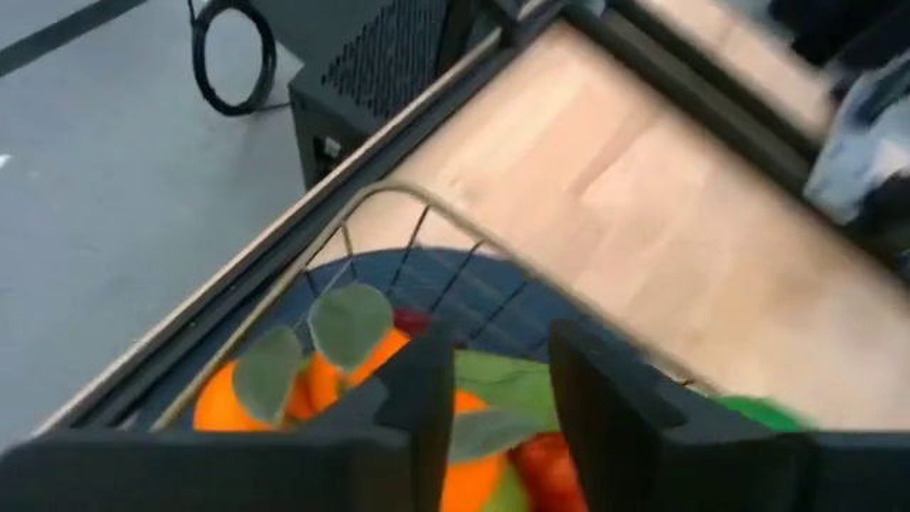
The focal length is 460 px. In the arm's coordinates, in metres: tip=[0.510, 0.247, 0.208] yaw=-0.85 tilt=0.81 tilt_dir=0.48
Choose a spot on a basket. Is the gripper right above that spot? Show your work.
Basket: at (462, 282)
Where the gripper would land: (399, 421)
Gap right in the picture ≈ 0.039 m
Gap up in the picture ≈ 0.093 m
Picture right, in the arm's axes = (cos(yaw), sin(yaw)) = (cos(-0.85), sin(-0.85)) = (0.660, -0.751)
Picture up, in the arm's axes = (-sin(yaw), cos(yaw)) = (0.751, 0.660)
Move = gap right × picture right + gap up × picture up = 0.039 × (0.660, -0.751) + 0.093 × (0.751, 0.660) = (0.096, 0.032) m
Goal = tip + move = (0.510, 0.247) + (0.096, 0.032) = (0.606, 0.279) m
Distance to move = √(0.096² + 0.032²) = 0.101 m
Lined up (within 0.02 m)? 0.101 ≥ 0.02, so no
